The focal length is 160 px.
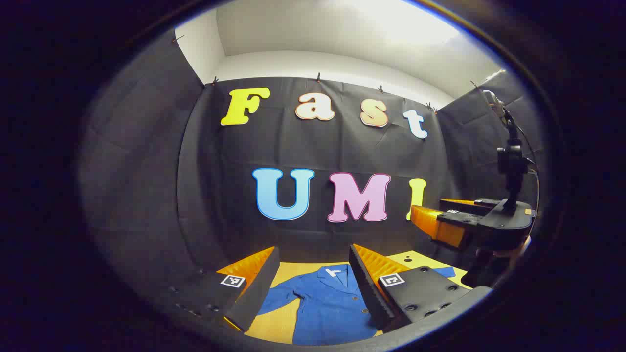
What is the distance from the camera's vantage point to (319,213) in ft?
2.694

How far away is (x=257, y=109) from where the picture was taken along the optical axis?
2.675 ft

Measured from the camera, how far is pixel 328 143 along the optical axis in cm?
83.1

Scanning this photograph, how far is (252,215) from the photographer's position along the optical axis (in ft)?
2.624

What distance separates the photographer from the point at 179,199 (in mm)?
654

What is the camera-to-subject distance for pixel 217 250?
0.747m

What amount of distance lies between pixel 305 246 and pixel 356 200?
414 mm

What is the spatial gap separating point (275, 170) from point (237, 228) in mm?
438

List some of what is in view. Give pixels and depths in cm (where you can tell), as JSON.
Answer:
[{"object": "blue buttoned jacket", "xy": [327, 305]}, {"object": "yellow table", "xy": [415, 257], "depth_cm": 68.8}]

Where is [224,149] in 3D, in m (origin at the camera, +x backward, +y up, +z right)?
(-0.803, 0.210, -0.516)

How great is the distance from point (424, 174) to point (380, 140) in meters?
0.411

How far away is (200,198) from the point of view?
730 mm

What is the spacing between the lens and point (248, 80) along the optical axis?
0.821 metres

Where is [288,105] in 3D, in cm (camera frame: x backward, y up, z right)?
(-82.4, 50.5, -14.3)

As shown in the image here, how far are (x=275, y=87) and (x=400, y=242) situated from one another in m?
1.407
